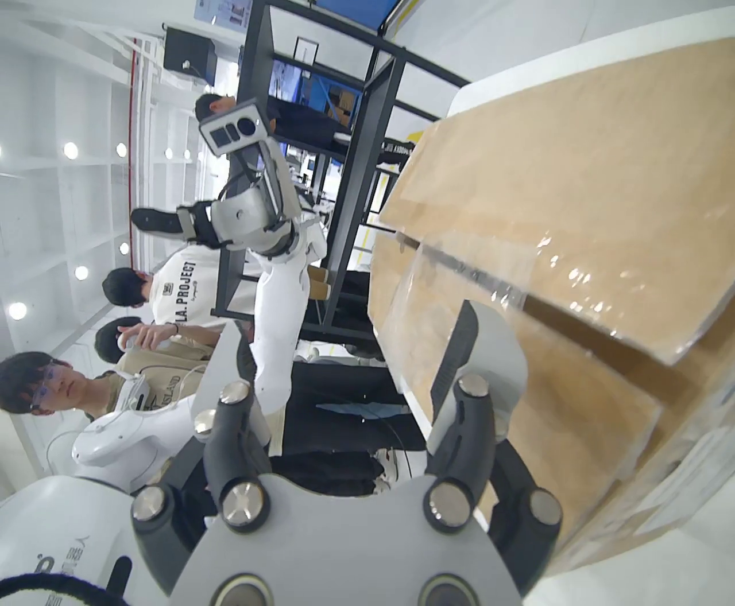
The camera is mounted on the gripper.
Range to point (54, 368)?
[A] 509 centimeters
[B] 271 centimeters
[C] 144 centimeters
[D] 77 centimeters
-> D
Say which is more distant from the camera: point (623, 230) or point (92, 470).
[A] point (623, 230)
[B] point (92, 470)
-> B
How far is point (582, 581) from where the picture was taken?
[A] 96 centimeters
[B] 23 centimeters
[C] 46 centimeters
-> B
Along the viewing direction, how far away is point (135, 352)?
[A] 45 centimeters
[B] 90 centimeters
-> B
